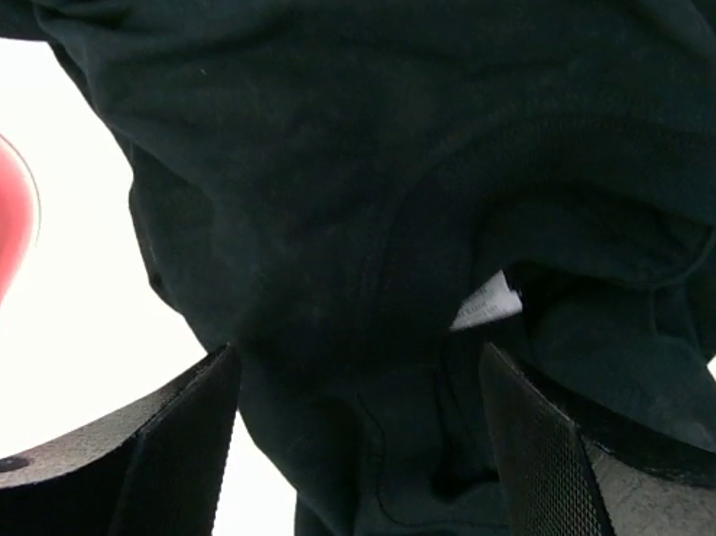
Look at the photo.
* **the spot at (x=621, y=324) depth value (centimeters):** 16
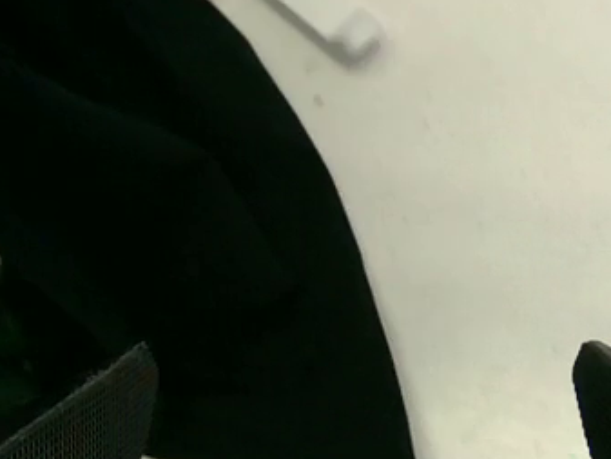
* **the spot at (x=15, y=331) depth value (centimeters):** 39
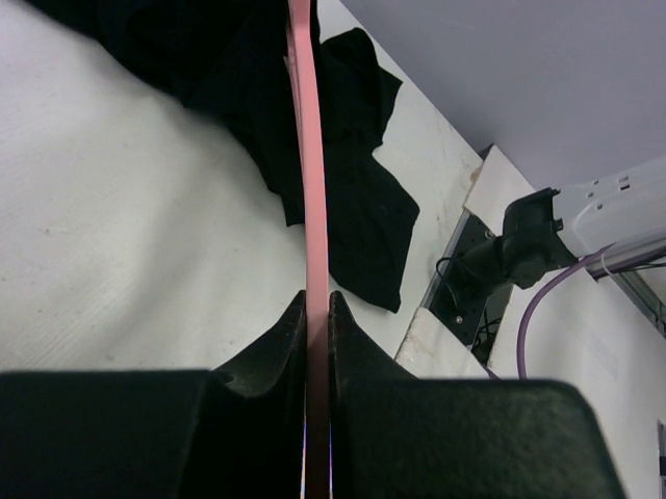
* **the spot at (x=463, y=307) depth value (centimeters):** 51
